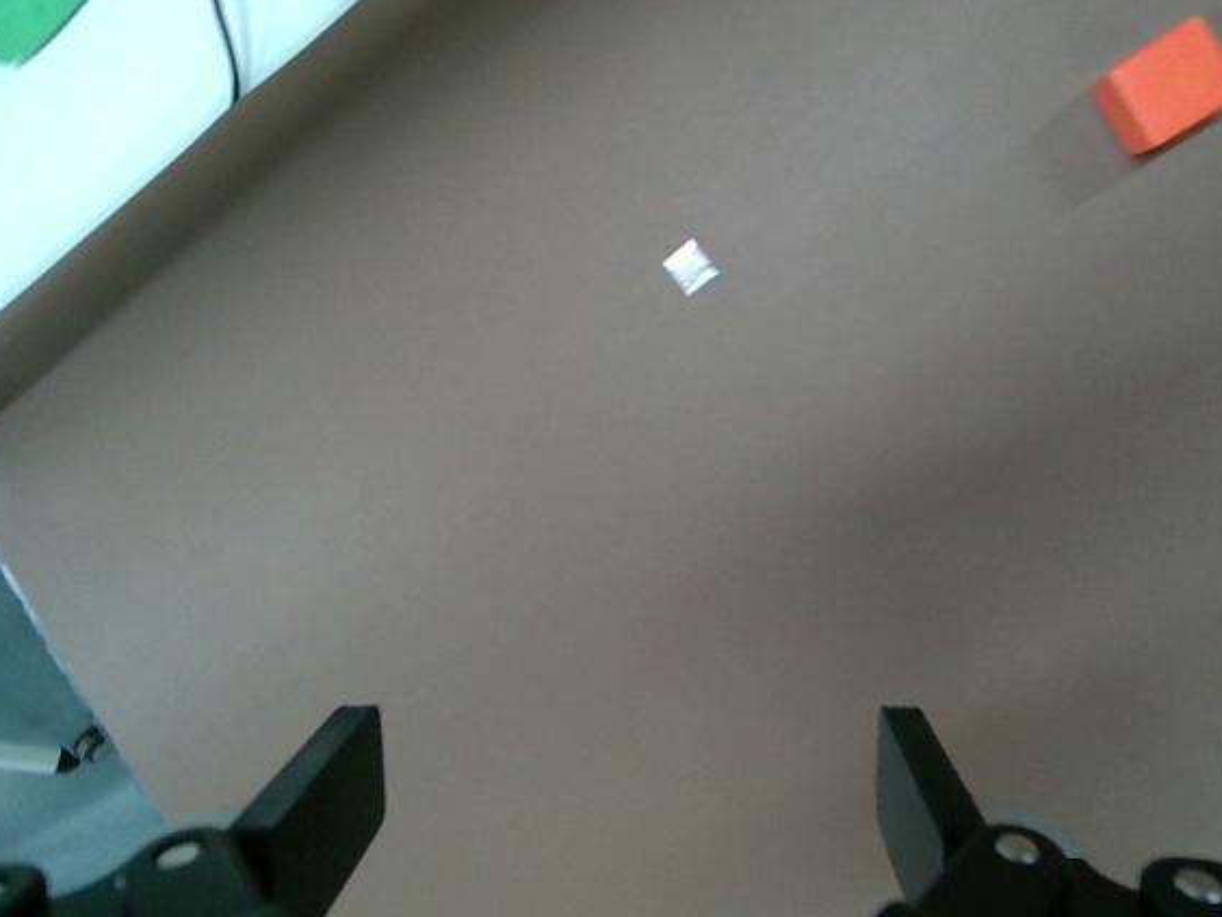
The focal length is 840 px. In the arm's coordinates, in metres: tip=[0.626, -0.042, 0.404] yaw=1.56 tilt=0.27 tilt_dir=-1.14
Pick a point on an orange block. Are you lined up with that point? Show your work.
Orange block: at (1179, 81)
Spot straight below the gripper: (822, 378)
Gap right in the image ≈ 0.188 m
Gap up in the image ≈ 0.169 m
Image right, in the arm's axes = (cos(yaw), sin(yaw)) = (cos(1.56), sin(1.56)) = (0.011, 1.000)
Image up, in the arm's axes = (-sin(yaw), cos(yaw)) = (-1.000, 0.011)
Move = gap right × image right + gap up × image up = 0.188 × (0.011, 1.000) + 0.169 × (-1.000, 0.011) = (-0.167, 0.190) m
Target = tip + move = (0.626, -0.042) + (-0.167, 0.190) = (0.459, 0.148) m
Length of the move = √((-0.167)² + 0.190²) = 0.253 m
Lined up (within 0.02 m)? 0.253 ≥ 0.02, so no
